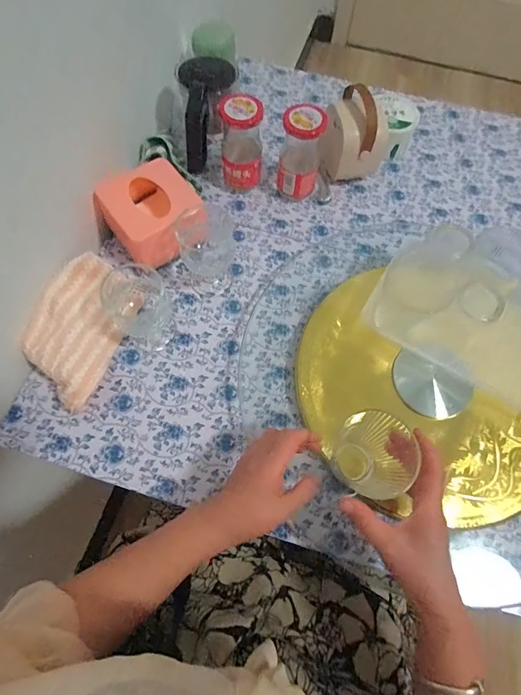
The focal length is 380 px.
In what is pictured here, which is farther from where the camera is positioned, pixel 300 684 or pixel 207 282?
pixel 207 282

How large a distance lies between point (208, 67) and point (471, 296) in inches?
18.20

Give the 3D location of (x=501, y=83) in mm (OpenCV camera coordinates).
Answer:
(1128, -1237, 1770)

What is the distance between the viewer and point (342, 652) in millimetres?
376

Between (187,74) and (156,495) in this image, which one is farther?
(187,74)

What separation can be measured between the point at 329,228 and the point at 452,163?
275mm

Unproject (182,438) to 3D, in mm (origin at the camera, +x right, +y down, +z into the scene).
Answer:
(-93, 109, 449)

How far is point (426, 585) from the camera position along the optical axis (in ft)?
0.975

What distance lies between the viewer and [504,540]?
41.6cm

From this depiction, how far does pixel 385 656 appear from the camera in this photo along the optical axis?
37.2 cm

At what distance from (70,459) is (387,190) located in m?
0.605

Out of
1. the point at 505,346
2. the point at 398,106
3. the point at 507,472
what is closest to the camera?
the point at 507,472

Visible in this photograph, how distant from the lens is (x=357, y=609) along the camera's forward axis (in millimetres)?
399

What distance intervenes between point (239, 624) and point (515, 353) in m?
0.450

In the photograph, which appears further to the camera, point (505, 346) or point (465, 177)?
point (465, 177)

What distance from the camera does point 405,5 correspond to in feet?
5.345

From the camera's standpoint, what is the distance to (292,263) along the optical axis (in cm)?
55.1

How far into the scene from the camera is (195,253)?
0.471m

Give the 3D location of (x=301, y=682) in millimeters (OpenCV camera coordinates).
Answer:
(36, 294, 331)

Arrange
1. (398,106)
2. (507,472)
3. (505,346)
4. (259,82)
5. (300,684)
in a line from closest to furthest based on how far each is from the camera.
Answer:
(300,684) < (507,472) < (505,346) < (398,106) < (259,82)

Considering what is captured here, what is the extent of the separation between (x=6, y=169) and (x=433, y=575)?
21.89 inches

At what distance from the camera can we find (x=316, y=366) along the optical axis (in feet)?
1.535

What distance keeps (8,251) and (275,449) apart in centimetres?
37.1
